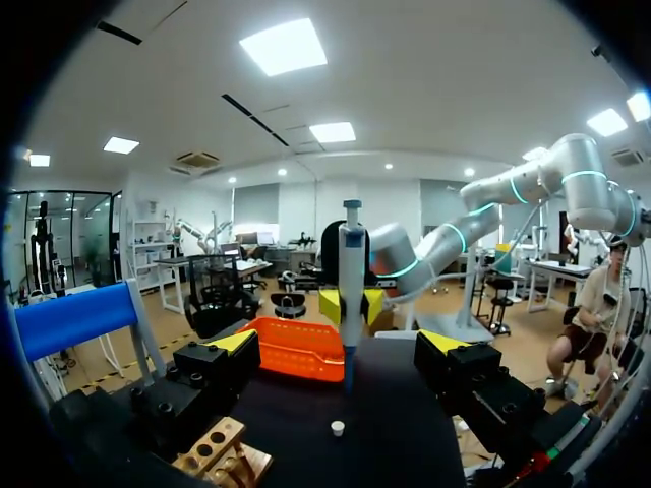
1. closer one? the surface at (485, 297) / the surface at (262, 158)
The surface at (485, 297)
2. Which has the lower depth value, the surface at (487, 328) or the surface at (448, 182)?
The surface at (487, 328)
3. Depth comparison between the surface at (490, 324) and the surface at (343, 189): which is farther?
The surface at (343, 189)
